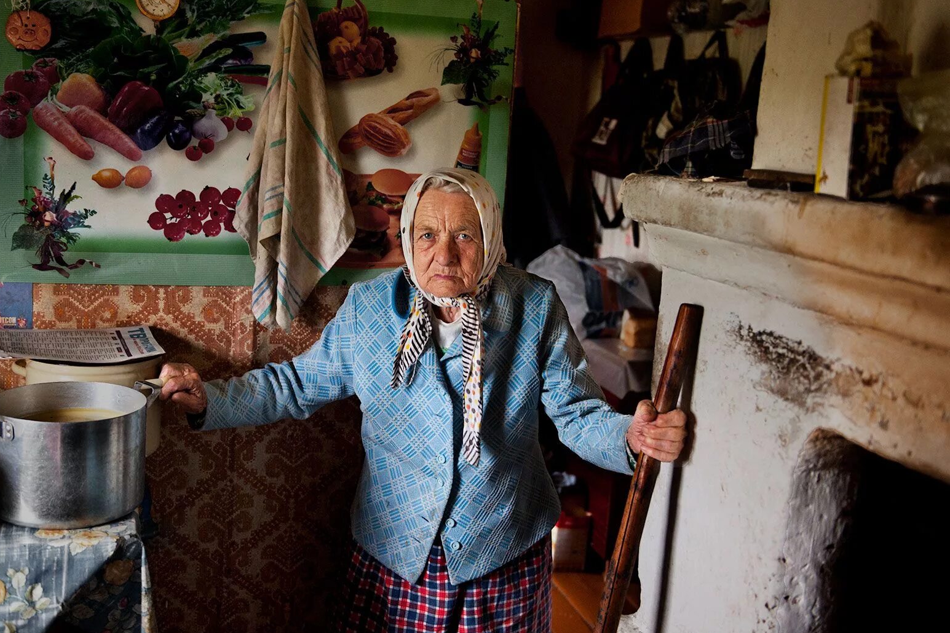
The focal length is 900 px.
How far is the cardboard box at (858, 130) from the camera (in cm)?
124.2
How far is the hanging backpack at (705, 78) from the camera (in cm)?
344.3
